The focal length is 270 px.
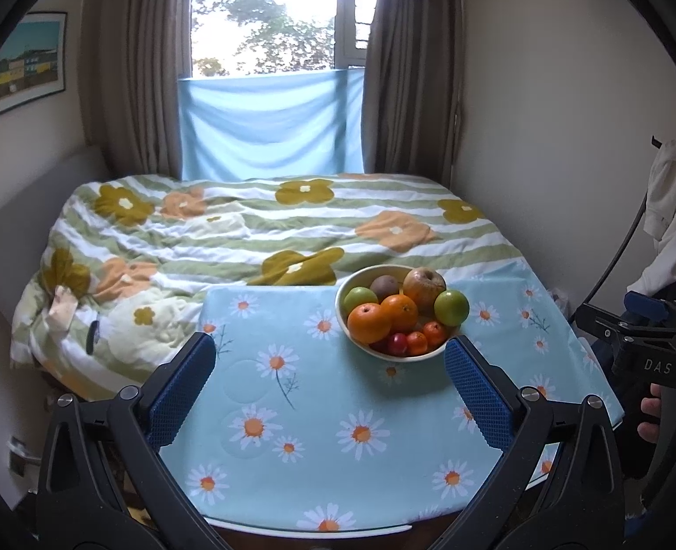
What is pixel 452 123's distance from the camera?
128.6 cm

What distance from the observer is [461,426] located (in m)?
0.291

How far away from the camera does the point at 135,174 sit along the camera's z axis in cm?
116.7

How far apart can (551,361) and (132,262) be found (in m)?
1.227

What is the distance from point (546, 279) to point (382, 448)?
102.6 cm

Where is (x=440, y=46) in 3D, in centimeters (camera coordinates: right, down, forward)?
(58.7, -125.9, 102.4)

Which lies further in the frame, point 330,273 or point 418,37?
point 418,37

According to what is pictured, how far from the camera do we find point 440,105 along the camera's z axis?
1276 millimetres

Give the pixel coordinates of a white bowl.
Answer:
(353, 336)

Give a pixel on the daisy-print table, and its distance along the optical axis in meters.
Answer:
(334, 411), 0.317 meters

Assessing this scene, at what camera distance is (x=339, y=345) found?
39.6cm

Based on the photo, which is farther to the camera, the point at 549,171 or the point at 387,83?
the point at 387,83

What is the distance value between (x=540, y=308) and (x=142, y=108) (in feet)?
5.979

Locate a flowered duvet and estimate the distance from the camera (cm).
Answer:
(246, 235), 94.1 cm

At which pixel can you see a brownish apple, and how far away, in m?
[424, 284], 0.401 m

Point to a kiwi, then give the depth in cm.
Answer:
[384, 286], 43.3 cm

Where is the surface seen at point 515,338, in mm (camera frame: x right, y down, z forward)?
(312, 117, 395)

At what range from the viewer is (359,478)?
0.811ft

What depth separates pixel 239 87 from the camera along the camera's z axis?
1.194 m

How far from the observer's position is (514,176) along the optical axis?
980 mm

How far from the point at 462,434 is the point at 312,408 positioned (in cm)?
20.1

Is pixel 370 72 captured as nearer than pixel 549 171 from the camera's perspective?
No
